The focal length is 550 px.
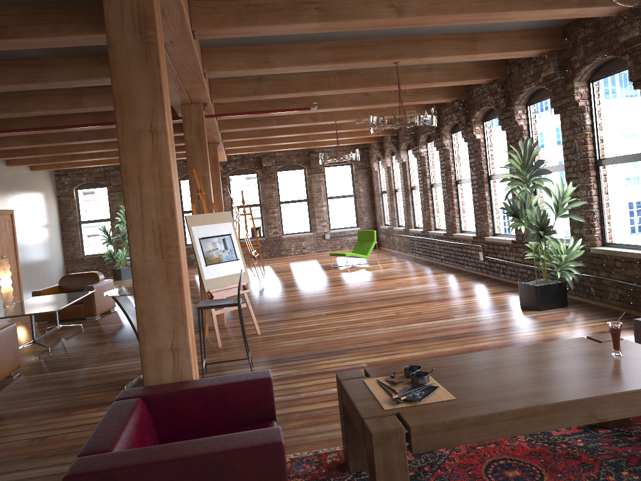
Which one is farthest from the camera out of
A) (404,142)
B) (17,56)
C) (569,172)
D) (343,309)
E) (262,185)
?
(262,185)

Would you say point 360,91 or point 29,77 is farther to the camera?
point 360,91

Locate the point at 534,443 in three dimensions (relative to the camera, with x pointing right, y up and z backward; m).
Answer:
(1.25, -1.34, -3.24)

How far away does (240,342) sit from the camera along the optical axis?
6601 mm

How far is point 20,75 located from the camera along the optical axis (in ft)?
19.3

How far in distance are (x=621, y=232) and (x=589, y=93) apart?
171cm

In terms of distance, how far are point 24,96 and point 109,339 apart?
11.2 ft

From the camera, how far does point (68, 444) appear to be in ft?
13.1

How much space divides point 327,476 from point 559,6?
14.9 feet

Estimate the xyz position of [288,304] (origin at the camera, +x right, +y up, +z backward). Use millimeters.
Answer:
(-516, -1428, -8879)

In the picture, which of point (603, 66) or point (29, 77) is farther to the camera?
point (603, 66)

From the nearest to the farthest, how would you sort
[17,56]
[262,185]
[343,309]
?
[17,56] < [343,309] < [262,185]

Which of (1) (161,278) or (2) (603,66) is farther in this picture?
(2) (603,66)

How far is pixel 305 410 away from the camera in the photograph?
4.19 m

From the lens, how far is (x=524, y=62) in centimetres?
768

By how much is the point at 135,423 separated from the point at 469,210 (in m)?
8.78

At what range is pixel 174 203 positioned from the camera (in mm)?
3266

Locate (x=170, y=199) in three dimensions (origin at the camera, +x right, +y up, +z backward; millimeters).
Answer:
(-882, 90, -3261)

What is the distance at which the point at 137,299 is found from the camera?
324 cm

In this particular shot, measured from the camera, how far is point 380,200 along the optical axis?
1689 centimetres

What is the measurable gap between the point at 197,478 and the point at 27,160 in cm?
1252

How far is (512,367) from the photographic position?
301cm

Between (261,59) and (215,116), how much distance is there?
93.8 inches
